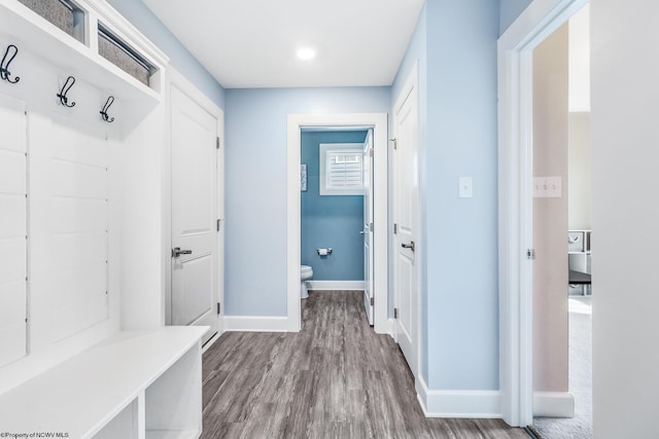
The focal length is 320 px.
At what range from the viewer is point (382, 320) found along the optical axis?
120 inches

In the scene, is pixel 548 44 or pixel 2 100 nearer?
pixel 2 100

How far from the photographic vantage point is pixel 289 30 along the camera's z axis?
213 centimetres

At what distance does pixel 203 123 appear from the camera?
2631mm

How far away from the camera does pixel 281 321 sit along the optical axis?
306 cm

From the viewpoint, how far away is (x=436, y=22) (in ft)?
5.87

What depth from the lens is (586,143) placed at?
415 cm

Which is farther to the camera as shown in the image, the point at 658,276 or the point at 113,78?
the point at 113,78

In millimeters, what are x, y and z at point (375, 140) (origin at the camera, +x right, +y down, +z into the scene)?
(443, -767, 3086)

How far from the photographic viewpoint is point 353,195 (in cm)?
479

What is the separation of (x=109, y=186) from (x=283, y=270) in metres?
1.77

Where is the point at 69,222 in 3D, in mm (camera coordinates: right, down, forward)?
(-1066, 13, 1308)

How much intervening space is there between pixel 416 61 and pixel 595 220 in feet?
4.56

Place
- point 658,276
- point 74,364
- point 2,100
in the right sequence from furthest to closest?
point 74,364, point 2,100, point 658,276

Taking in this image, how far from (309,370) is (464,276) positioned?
1.28m

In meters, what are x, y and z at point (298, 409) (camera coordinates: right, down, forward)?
(-0.18, 1.09, 1.83)

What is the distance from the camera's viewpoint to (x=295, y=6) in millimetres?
1893

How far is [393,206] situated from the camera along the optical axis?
2891mm

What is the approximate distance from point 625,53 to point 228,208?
286cm

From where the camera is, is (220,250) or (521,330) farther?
(220,250)

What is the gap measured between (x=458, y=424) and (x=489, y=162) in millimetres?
1433

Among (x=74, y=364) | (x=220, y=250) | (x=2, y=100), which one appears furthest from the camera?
(x=220, y=250)

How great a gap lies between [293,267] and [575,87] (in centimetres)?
357
